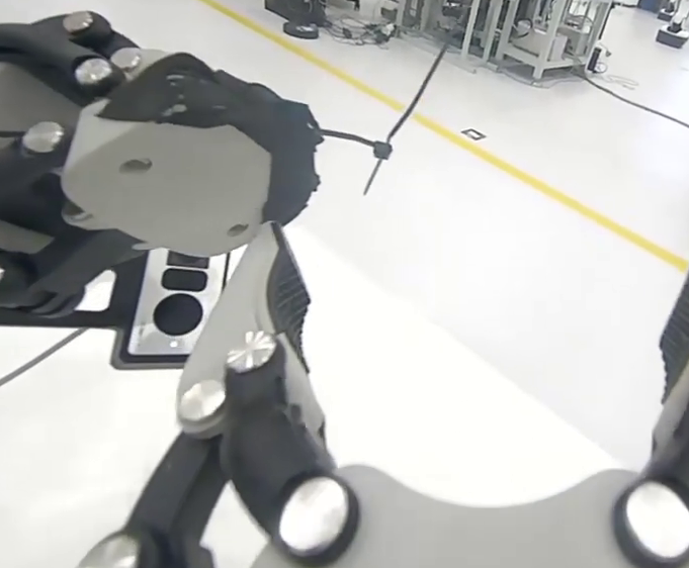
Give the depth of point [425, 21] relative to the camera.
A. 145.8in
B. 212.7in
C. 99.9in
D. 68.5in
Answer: A
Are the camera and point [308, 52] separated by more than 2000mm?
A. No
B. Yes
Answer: B
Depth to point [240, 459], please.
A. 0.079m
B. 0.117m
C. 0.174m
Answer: A
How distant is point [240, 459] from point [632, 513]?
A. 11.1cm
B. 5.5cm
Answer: B
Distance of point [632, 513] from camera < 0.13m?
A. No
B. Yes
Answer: B
